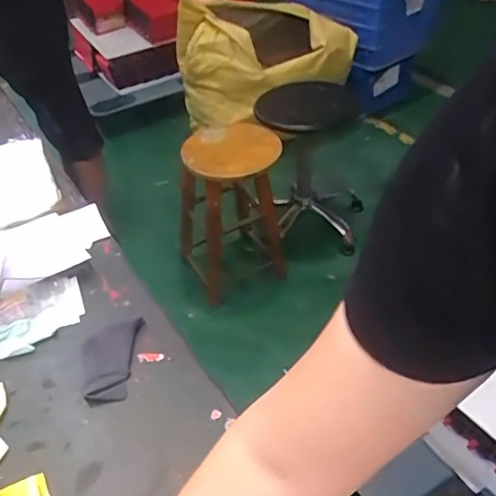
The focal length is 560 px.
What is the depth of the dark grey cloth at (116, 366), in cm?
75.5
